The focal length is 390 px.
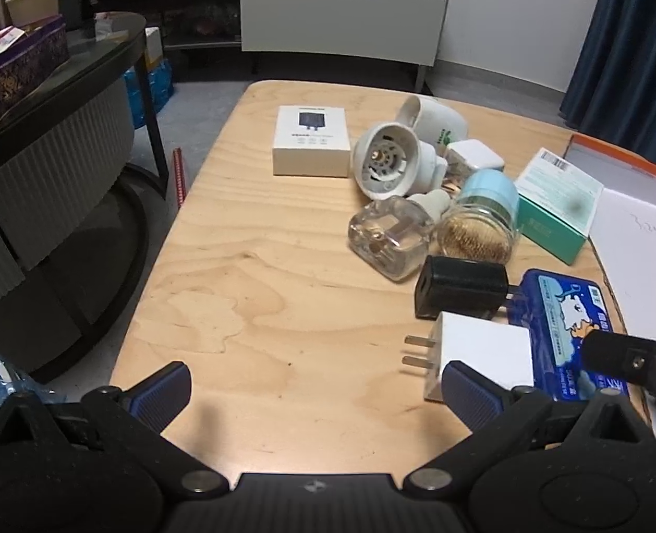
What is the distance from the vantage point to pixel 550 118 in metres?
1.40

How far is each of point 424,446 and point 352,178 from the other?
0.21 m

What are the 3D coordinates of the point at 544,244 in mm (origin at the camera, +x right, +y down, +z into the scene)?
(171, -18, 273)

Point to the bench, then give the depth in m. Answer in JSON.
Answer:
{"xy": [266, 279], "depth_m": 0.239}

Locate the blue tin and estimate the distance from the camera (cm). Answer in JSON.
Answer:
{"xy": [567, 322], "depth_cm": 18.1}

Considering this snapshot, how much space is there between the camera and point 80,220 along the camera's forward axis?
19.27 inches

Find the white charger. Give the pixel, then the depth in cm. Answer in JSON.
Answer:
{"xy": [481, 353], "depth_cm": 17.6}

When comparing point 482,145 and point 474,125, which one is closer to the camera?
point 482,145

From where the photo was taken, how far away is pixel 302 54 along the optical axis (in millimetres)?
1495

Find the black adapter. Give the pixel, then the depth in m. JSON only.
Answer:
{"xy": [463, 288], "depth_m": 0.200}

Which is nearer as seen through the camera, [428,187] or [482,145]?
[428,187]

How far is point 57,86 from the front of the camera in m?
0.32

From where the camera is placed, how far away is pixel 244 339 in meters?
0.21

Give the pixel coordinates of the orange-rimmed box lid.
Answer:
(653, 254)

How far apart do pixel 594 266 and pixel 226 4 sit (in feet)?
4.44

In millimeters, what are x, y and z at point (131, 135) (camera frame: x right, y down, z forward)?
(-351, -238, 607)

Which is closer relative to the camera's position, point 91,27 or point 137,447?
point 137,447

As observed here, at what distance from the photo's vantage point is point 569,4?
113.7cm

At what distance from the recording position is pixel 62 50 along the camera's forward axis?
0.36 m

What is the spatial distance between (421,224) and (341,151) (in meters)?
0.10

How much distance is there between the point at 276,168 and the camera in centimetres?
30.5

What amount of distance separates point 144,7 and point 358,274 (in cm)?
139.5
